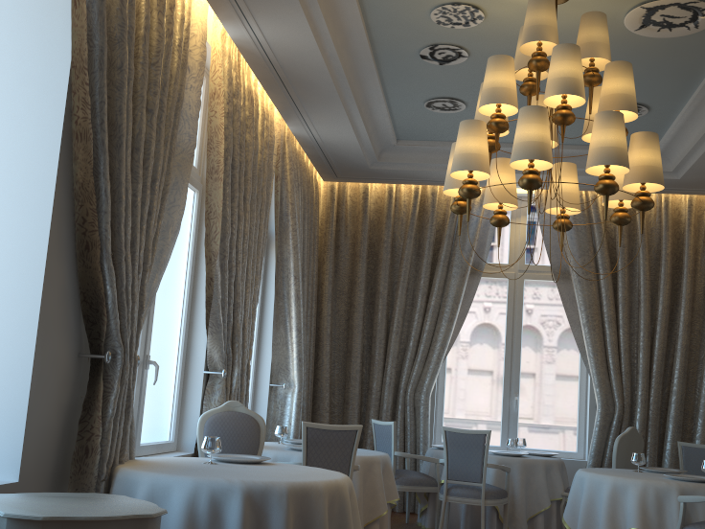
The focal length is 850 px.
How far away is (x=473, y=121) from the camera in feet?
17.9

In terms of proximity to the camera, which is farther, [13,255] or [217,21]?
[217,21]

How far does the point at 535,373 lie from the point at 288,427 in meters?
8.69

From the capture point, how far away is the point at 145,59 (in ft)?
17.2

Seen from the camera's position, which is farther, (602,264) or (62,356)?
(602,264)

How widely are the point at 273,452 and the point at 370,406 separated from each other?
339 centimetres

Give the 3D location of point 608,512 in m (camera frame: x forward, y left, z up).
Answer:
(6.78, -2.06, -1.99)

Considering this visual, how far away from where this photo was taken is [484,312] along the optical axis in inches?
680

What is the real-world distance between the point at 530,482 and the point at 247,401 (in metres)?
3.10

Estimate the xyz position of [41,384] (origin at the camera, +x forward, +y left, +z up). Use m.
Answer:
(4.49, 1.64, -0.63)

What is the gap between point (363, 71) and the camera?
7790mm

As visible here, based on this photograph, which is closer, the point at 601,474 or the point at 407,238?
the point at 601,474

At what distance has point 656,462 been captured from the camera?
9.81 meters

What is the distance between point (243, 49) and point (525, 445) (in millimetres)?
5376

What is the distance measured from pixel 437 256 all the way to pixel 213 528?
6.83 meters

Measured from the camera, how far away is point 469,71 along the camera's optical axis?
25.4ft

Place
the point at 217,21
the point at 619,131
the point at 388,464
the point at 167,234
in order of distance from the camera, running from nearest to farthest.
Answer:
the point at 619,131
the point at 167,234
the point at 217,21
the point at 388,464

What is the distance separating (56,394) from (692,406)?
26.1 feet

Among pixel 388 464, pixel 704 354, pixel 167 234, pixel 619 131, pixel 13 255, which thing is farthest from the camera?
pixel 704 354

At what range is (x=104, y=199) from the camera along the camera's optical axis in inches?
186

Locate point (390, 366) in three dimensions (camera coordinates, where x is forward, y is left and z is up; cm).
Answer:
(1038, -46, -125)

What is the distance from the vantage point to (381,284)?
10.6 metres

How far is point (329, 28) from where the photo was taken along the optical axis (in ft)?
21.9
